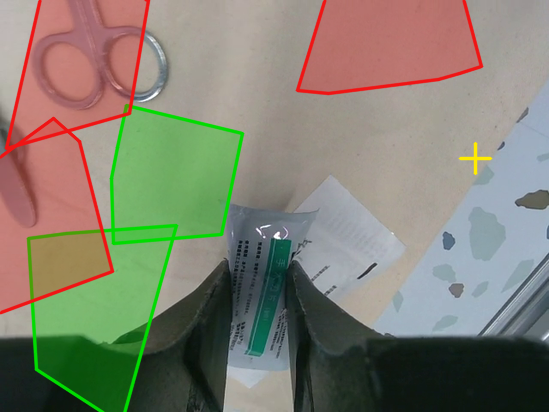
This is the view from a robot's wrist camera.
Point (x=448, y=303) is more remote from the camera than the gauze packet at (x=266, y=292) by 5.2 centimeters.
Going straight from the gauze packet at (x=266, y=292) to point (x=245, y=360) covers 4.3 centimeters.
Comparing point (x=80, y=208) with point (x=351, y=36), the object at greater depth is point (x=80, y=208).
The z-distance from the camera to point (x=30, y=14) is 12.8 centimeters.
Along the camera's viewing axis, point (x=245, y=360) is 16.4 centimeters out.
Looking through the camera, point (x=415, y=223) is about 17.2 centimeters away.
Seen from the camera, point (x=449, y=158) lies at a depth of 15.9 centimeters.
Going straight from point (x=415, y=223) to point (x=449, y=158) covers 3.6 centimeters.
